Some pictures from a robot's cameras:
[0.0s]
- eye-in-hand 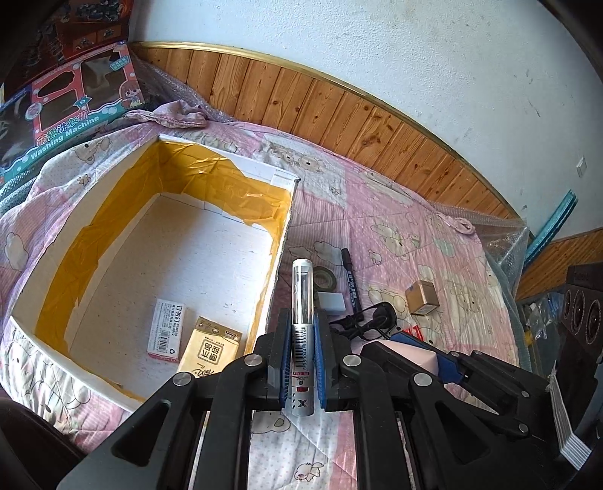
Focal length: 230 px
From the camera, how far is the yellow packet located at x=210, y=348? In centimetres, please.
around 21.9 cm
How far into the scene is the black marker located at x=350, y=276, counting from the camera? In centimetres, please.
around 38.0 cm
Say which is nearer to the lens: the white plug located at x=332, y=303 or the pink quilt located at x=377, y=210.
the white plug
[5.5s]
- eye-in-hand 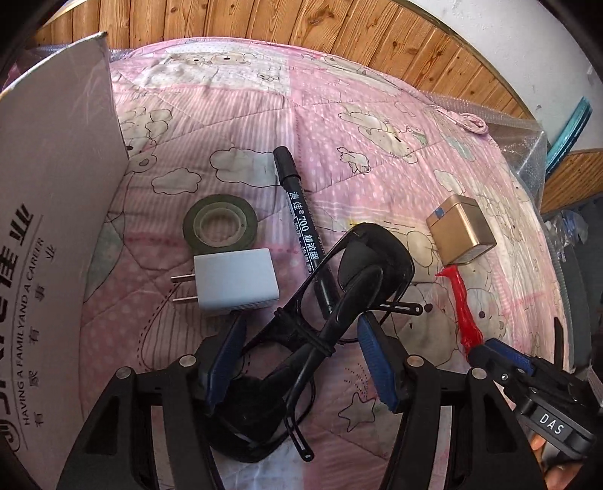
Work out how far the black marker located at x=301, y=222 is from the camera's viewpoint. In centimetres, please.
around 15.1 cm
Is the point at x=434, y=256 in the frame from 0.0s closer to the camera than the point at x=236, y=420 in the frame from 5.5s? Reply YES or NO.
NO
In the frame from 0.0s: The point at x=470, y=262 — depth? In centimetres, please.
around 63.5 cm
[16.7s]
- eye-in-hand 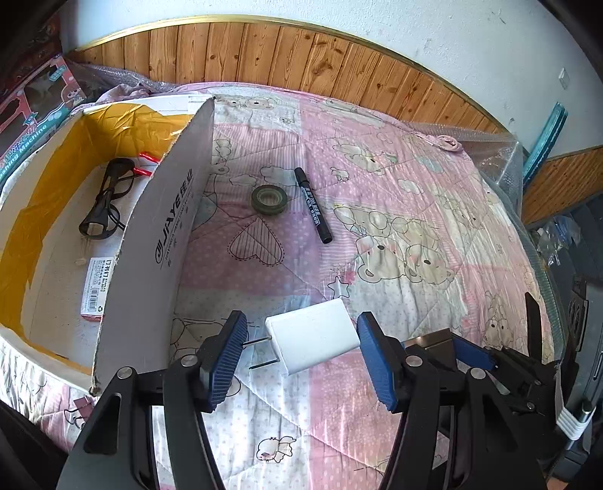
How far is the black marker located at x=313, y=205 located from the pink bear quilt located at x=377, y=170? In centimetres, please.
around 20.3 cm
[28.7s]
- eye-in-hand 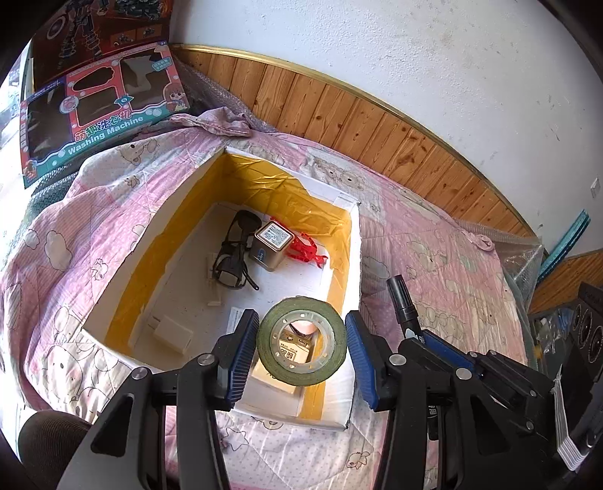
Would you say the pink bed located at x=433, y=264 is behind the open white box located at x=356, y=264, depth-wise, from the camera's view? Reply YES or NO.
YES
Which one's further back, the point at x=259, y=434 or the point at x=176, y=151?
the point at x=176, y=151
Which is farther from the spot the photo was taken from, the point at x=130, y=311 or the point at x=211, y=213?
the point at x=211, y=213
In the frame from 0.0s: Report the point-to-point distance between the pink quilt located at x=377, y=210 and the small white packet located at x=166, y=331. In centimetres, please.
around 52.9 cm
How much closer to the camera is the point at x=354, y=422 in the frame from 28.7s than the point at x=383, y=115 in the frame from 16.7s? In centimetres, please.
33.9 cm
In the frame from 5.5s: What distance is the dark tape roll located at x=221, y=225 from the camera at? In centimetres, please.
around 14.0 cm
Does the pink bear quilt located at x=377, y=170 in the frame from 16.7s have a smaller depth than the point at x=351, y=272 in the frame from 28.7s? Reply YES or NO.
NO
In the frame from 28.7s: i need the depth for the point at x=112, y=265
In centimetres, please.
around 25.5 cm
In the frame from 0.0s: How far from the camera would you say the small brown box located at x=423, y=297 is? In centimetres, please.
around 37.2 cm
